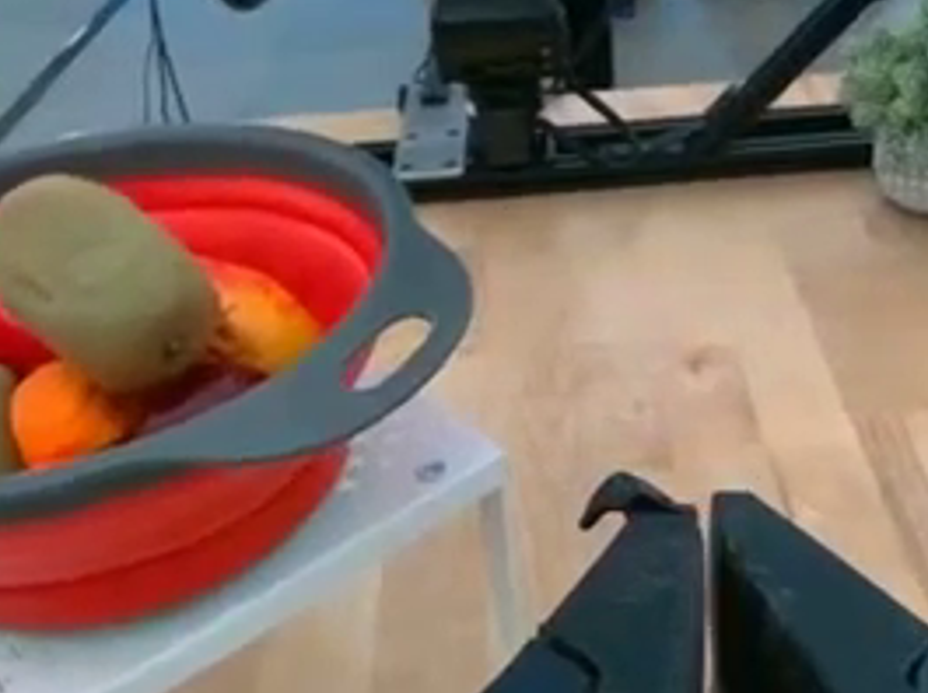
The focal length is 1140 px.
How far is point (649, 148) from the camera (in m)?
0.817
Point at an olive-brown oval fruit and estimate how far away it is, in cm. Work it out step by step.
Location: (92, 274)
Edge pixels: (0, 200), (194, 362)
Apparent size = sqrt((194 - 0)^2 + (362 - 200)^2) = 253 px
Physical size ≈ 6.9 cm
Depth = focal length * physical size / apparent size = 1140 * 6.9 / 253 = 31.1 cm
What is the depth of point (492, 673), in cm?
46.4
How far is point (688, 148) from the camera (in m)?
0.810
